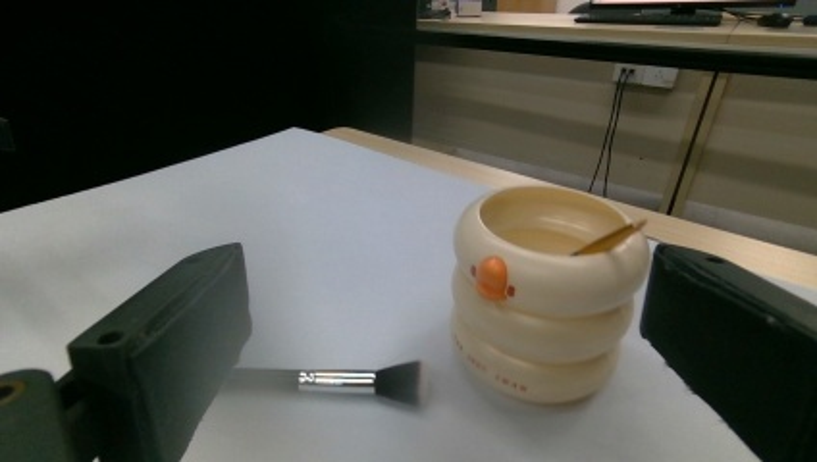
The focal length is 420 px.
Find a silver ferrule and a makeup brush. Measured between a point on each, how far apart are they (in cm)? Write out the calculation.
Silver ferrule: pixel (316, 380), depth ≈ 24.6 cm
Makeup brush: pixel (395, 382), depth ≈ 23.8 cm
Gap in the image plane ≈ 4.7 cm
Depth gap = 24.6 - 23.8 = 0.8 cm
Straight-line distance = sqrt(gap in the image plane^2 + depth gap^2) = sqrt(4.7^2 + 0.8^2) = 4.8 cm
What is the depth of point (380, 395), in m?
0.245
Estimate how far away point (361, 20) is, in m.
1.151
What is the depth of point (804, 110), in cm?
108.6
